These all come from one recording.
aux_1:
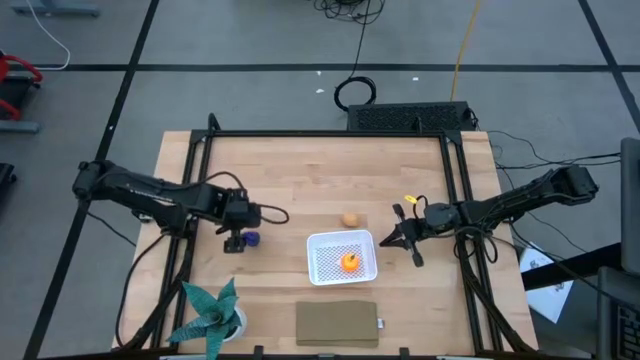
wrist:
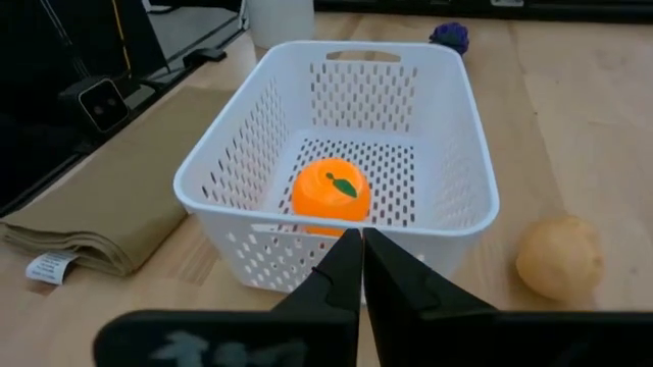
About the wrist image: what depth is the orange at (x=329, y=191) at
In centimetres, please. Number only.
19.6

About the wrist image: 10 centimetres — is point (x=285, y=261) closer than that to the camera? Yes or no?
No.

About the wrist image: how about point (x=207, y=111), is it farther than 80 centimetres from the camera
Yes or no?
No.

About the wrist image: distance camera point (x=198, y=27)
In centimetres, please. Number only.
274.4

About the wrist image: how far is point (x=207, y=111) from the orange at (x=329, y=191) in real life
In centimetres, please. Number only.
20.7

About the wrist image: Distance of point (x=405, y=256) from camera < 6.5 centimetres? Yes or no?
No.

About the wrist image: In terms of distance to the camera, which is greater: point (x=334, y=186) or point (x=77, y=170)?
point (x=77, y=170)

